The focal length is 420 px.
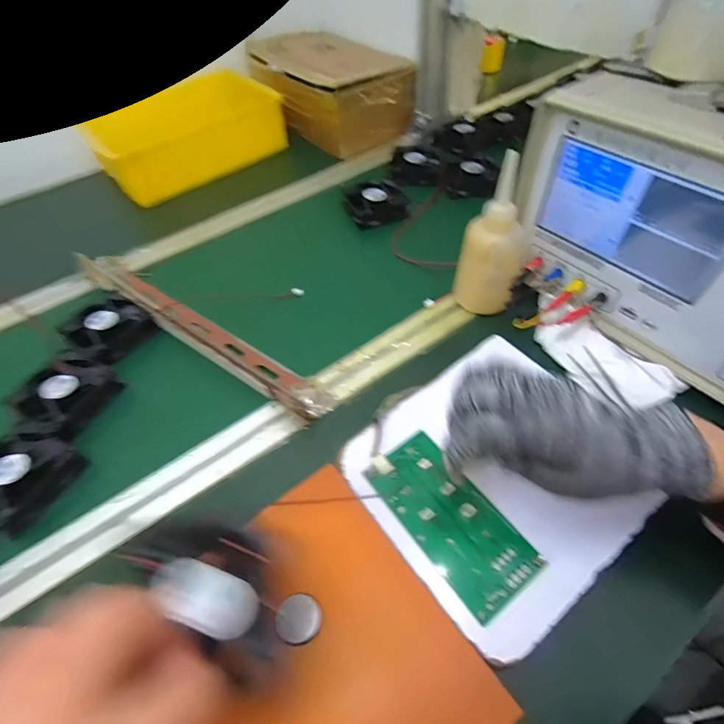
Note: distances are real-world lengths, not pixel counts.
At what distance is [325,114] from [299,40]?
25.9cm

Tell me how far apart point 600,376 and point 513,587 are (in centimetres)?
21.2

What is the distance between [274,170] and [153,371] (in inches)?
17.56

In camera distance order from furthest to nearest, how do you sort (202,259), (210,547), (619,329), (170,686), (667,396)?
(202,259)
(619,329)
(667,396)
(210,547)
(170,686)

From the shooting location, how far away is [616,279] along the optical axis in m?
0.39

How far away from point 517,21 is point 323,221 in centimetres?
36.5

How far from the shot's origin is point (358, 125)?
66.6cm

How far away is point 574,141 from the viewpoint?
362mm

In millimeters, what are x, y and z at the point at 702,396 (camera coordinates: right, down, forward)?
(301, 31, 371)

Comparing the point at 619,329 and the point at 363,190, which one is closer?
the point at 619,329

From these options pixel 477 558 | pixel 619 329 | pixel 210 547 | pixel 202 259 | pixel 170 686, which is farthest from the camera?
pixel 202 259

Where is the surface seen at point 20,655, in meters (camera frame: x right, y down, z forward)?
(-0.125, 0.108, 0.154)

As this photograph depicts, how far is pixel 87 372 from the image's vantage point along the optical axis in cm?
43.8

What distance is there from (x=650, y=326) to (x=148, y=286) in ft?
1.83

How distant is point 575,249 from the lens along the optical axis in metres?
0.41

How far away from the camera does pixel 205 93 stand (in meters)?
0.66

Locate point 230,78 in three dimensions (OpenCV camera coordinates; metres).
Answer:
(-0.210, -0.453, 0.671)

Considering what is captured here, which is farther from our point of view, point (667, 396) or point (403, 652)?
point (667, 396)

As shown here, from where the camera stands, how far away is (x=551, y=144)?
0.38 metres

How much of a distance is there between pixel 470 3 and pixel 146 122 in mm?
498

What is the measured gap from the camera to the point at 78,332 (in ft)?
1.54

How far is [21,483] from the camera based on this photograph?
36.2cm

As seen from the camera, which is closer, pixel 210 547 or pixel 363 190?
pixel 210 547
